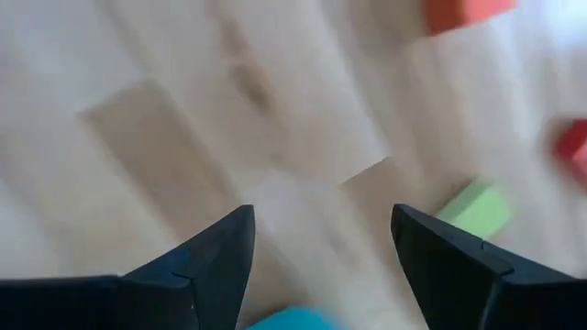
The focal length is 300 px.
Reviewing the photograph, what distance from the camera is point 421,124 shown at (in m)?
0.179

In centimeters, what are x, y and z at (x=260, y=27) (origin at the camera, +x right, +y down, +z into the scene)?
(-2.0, -7.0, 14.9)

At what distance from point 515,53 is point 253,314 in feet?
0.752

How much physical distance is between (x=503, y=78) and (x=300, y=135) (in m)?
0.132

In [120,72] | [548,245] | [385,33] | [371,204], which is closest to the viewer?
[120,72]

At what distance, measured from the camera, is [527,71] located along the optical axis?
0.184 metres

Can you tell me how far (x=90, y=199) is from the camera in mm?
153

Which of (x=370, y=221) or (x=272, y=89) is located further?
(x=370, y=221)

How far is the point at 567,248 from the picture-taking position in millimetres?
228

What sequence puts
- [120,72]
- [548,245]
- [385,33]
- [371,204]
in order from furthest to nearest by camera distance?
1. [548,245]
2. [371,204]
3. [385,33]
4. [120,72]

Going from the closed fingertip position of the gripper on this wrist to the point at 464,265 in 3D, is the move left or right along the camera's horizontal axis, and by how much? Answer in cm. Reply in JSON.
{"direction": "right", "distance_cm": 2.6}

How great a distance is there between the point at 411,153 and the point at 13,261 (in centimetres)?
22.6

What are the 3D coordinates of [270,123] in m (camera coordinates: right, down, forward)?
(-0.017, -0.023, 0.162)

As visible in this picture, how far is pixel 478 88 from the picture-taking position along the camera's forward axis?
0.181 metres

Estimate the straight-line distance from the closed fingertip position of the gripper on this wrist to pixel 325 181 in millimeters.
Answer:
68

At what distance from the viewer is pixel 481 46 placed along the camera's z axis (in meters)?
0.175

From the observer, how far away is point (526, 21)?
6.93 inches

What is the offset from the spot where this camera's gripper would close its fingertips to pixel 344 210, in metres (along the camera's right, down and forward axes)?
(0.016, 0.009, 0.074)

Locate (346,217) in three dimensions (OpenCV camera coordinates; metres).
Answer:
(0.028, 0.032, 0.185)

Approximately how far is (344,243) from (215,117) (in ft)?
0.356

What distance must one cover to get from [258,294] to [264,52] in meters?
0.142

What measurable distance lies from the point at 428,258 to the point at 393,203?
0.110 m

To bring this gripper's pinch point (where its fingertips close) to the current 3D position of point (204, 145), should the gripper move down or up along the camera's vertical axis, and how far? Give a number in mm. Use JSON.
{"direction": "up", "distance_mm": 30}

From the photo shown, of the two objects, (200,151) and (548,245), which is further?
(548,245)

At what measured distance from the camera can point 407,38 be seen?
165 mm

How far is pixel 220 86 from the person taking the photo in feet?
0.500
